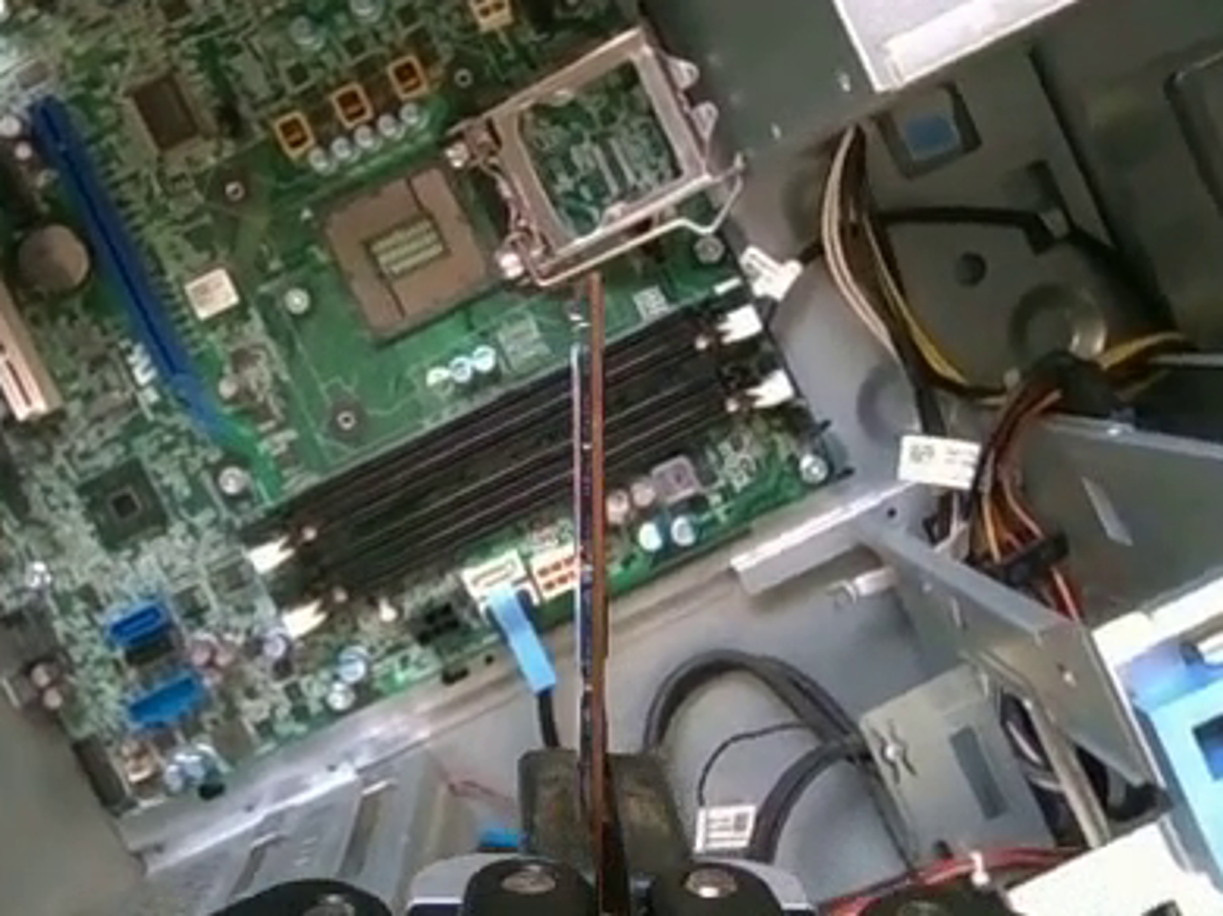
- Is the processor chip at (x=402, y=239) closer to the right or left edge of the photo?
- Left
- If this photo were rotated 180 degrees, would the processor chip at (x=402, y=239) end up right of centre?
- Yes
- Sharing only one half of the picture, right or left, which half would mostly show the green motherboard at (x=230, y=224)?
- Left
